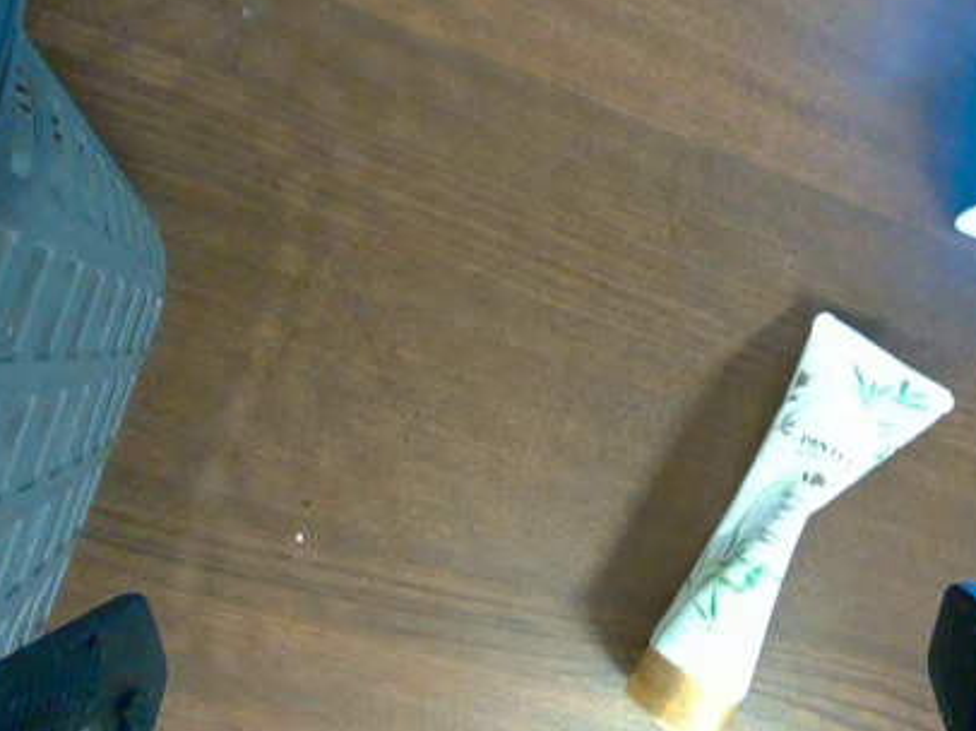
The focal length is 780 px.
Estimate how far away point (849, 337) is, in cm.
39.8
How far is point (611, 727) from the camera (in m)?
0.390
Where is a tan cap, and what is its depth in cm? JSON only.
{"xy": [691, 712], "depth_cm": 35.1}
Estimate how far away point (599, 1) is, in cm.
39.3
